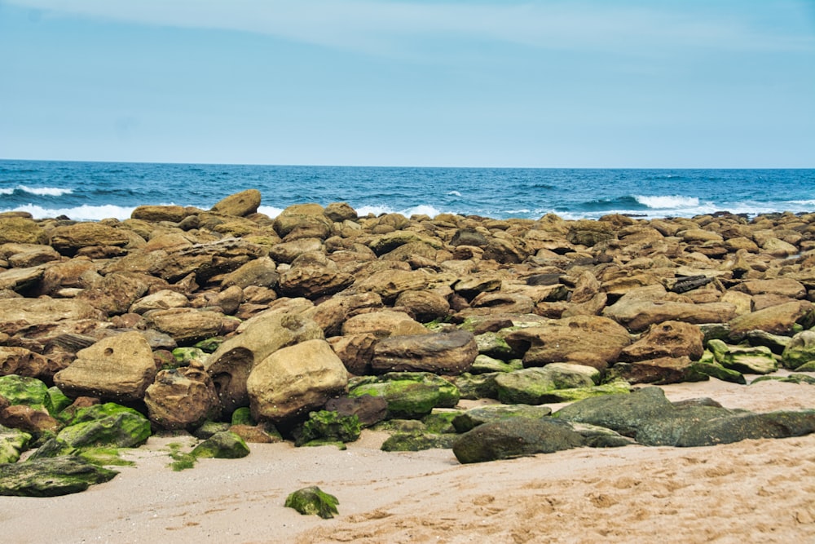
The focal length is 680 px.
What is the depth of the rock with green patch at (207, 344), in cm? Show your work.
Edges: (194, 347), (225, 337)
Physical size ~ 39.5 cm
Apparent size = sqrt((225 - 194)**2 + (347 - 337)**2) = 33 px
Distance = focal length * physical size / apparent size = 680 * 39.5 / 33 = 813.9 cm
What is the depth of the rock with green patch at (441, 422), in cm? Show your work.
Edges: (421, 420), (461, 413)
Physical size ~ 38.1 cm
Apparent size = sqrt((461 - 421)**2 + (420 - 413)**2) = 41 px
Distance = focal length * physical size / apparent size = 680 * 38.1 / 41 = 631.9 cm
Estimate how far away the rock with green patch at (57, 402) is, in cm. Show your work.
Edges: (48, 388), (69, 405)
Physical size ~ 26.6 cm
Apparent size = sqrt((69 - 48)**2 + (405 - 388)**2) = 27 px
Distance = focal length * physical size / apparent size = 680 * 26.6 / 27 = 669.9 cm
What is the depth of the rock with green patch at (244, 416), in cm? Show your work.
Edges: (230, 421), (255, 421)
Physical size ~ 23.4 cm
Apparent size = 255 - 230 = 25 px
Distance = focal length * physical size / apparent size = 680 * 23.4 / 25 = 636.5 cm
